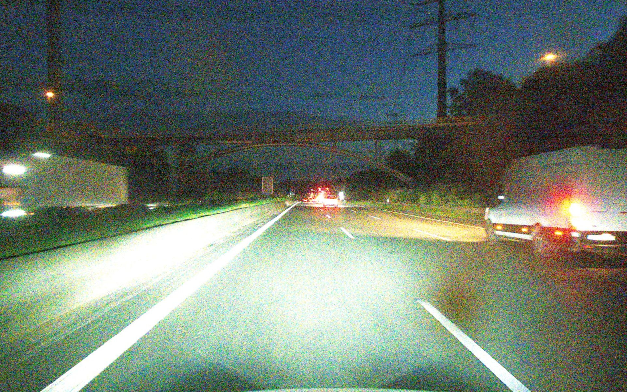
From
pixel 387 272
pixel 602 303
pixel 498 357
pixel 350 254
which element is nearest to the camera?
pixel 498 357

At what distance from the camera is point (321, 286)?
8.90 m

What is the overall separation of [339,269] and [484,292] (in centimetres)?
348

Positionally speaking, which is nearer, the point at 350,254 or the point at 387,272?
the point at 387,272

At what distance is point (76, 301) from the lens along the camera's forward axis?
6.83m

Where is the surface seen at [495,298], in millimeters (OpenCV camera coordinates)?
(2693, 1530, 8042)

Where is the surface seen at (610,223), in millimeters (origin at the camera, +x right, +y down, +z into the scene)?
(6163, 622, 11148)

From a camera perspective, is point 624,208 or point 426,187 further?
point 426,187

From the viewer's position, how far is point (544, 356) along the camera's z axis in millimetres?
5099

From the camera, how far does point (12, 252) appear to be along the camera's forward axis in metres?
5.73

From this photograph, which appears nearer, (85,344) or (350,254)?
(85,344)

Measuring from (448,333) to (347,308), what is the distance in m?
1.66

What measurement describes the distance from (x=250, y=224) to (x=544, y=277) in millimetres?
17873

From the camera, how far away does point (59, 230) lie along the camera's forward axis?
6.93 m

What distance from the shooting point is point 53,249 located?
6.76 meters

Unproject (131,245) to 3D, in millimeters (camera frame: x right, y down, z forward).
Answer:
(-3330, 902, 9399)

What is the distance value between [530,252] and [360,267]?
6172mm

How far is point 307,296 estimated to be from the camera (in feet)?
26.1

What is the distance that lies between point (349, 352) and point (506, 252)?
1068 cm

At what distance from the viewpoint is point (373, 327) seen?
242 inches

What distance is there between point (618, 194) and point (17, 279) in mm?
11087

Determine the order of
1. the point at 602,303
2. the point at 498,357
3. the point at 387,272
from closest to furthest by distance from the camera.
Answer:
the point at 498,357 < the point at 602,303 < the point at 387,272

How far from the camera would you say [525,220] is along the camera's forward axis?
49.3ft
